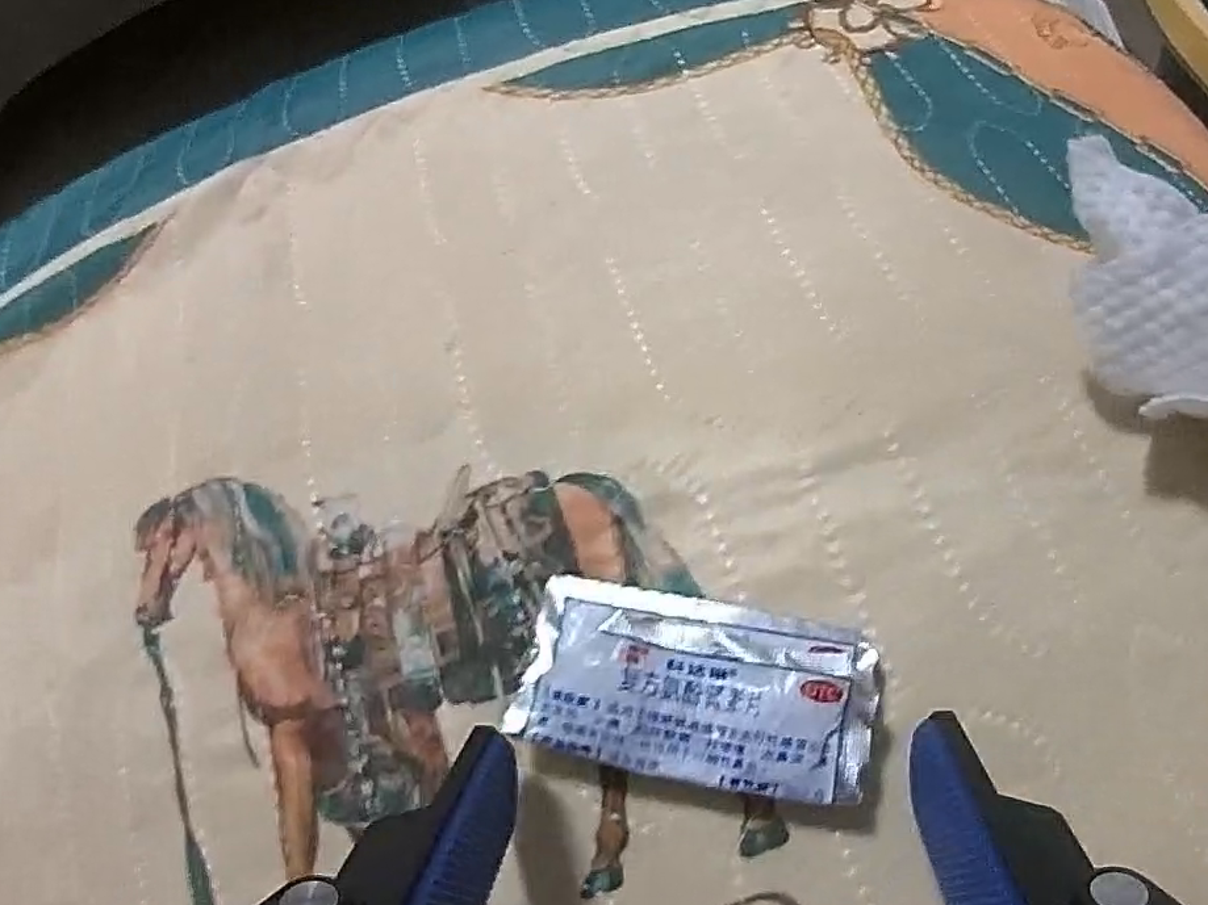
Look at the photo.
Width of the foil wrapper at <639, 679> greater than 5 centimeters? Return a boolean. False
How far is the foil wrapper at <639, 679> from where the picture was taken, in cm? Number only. 12.3
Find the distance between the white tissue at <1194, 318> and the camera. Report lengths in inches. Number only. 5.1
